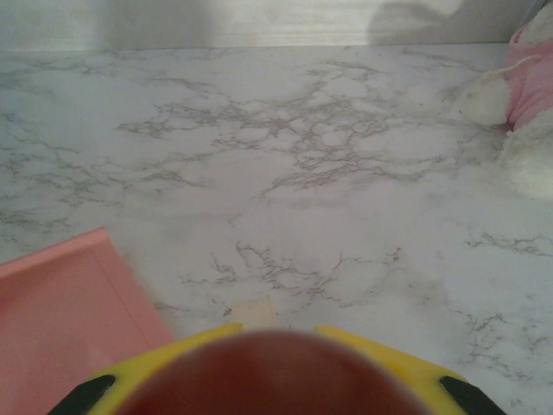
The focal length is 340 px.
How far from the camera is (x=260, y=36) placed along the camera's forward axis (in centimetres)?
48.6

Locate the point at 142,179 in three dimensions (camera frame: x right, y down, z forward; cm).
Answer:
(-13.9, -3.2, 35.1)

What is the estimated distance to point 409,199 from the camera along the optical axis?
0.341m

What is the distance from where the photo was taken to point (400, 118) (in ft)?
1.349

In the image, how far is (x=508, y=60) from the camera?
0.427m

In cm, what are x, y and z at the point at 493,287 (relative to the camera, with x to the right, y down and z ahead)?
(18.6, 6.6, 28.8)

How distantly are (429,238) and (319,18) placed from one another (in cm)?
34.1

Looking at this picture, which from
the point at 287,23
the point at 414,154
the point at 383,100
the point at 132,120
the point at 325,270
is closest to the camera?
the point at 325,270

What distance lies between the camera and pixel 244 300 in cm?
27.8

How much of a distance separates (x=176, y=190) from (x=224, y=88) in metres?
0.172

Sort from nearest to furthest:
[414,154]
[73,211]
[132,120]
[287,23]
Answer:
1. [73,211]
2. [414,154]
3. [132,120]
4. [287,23]

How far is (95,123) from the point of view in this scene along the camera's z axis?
0.399 metres

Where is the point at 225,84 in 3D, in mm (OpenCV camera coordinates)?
(-67, -165, 445)

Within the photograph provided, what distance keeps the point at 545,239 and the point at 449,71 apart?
0.270m

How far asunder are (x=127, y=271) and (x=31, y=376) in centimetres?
9.6

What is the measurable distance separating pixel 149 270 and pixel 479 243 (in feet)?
0.983

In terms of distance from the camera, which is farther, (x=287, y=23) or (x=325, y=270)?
(x=287, y=23)

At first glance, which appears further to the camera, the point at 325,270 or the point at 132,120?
the point at 132,120

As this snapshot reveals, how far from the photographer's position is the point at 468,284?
0.947ft

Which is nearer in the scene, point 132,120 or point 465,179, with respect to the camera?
point 465,179

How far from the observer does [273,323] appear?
268mm

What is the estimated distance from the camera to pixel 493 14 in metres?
0.480

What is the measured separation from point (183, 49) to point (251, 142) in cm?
21.8
